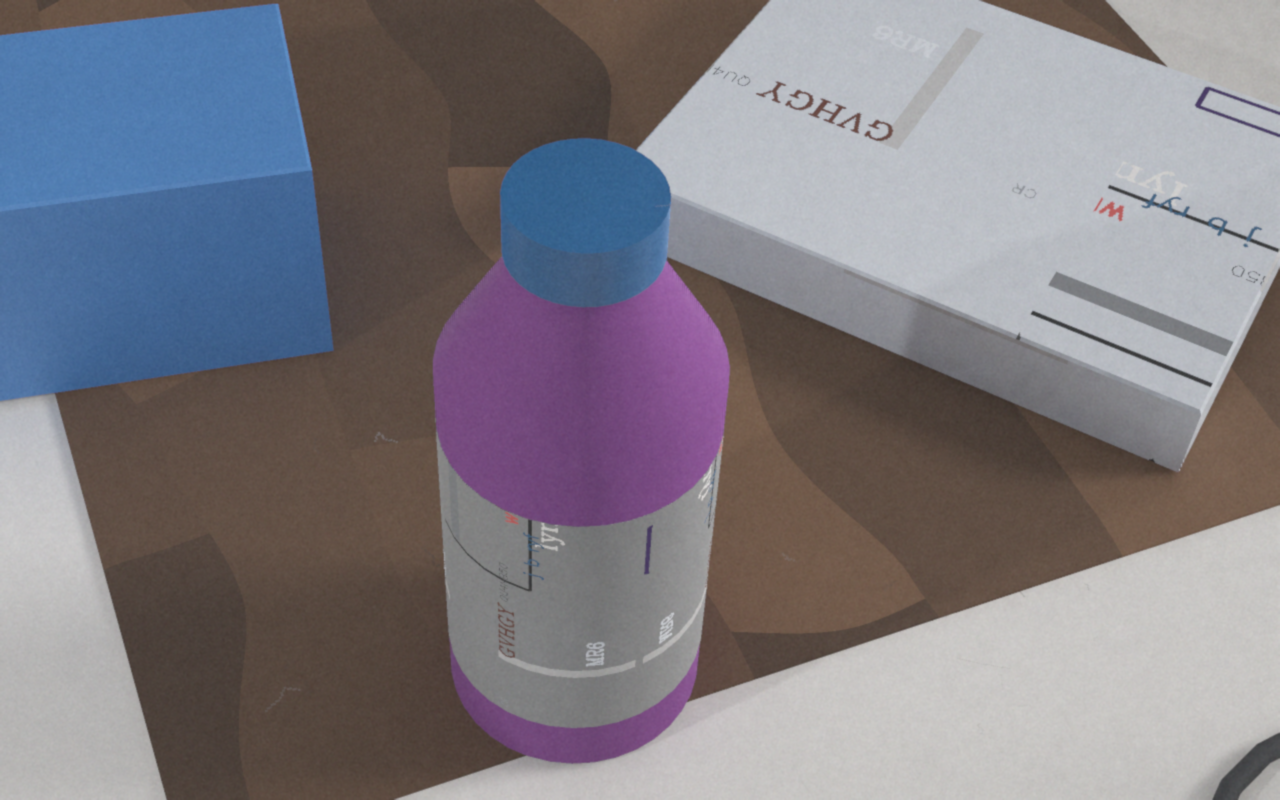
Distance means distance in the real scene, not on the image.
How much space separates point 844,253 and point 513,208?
186 millimetres

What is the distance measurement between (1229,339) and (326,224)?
0.247 metres

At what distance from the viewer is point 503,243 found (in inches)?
13.06

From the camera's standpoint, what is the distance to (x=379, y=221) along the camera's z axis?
0.531 m

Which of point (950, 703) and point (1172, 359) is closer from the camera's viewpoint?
point (950, 703)

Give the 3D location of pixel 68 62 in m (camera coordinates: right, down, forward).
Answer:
(-0.144, -0.085, 0.471)

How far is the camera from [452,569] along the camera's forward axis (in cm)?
39.0

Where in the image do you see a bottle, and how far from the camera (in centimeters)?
(578, 462), 34.1 centimeters

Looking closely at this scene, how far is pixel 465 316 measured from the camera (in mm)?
352

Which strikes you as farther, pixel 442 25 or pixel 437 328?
pixel 442 25

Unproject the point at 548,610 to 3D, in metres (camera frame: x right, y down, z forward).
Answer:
(-0.018, 0.042, 0.374)

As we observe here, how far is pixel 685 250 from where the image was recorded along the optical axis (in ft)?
1.703

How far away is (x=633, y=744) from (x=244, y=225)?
0.157 m

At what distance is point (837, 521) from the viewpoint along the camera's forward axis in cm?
46.5

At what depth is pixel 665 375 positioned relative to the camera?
0.342 meters

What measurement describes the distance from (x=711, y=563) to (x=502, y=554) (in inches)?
3.95

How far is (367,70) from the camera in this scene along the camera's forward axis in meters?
0.576

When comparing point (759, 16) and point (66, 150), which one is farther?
point (759, 16)
